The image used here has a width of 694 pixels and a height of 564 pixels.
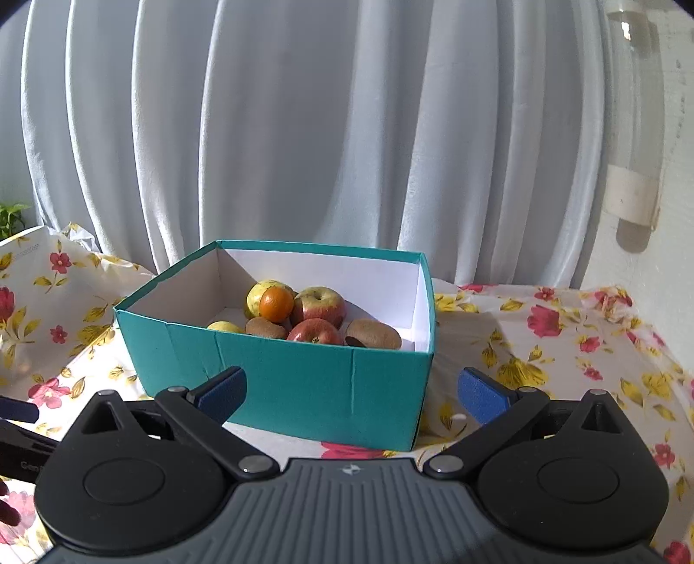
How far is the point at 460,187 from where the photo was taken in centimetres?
48.5

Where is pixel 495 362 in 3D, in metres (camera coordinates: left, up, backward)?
(-0.177, -0.086, -0.362)

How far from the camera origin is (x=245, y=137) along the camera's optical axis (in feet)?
1.426

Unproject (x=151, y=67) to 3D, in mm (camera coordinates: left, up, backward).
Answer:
(309, 349, -338)

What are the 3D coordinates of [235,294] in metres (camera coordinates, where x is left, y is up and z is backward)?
(0.168, -0.003, -0.453)

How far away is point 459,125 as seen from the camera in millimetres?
435

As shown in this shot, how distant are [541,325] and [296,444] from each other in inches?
15.40

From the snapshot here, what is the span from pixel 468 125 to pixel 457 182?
97mm

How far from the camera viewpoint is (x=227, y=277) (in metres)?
0.441

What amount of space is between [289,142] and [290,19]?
0.688ft

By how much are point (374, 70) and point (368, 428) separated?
0.473 m

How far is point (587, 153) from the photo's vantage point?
441mm

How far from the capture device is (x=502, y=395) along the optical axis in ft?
0.303

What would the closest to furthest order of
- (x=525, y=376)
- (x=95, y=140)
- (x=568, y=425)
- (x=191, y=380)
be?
(x=568, y=425)
(x=191, y=380)
(x=525, y=376)
(x=95, y=140)

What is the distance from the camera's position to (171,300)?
33.7cm

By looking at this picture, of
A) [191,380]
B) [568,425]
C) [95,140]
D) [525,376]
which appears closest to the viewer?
[568,425]

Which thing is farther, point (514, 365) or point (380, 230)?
point (380, 230)

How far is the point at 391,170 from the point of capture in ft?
1.612

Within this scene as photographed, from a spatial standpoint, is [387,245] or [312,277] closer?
[312,277]

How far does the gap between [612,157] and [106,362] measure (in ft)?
2.811

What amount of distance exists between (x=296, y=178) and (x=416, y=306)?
27.6cm

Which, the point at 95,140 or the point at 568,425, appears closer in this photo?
the point at 568,425

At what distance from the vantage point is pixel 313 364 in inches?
8.64
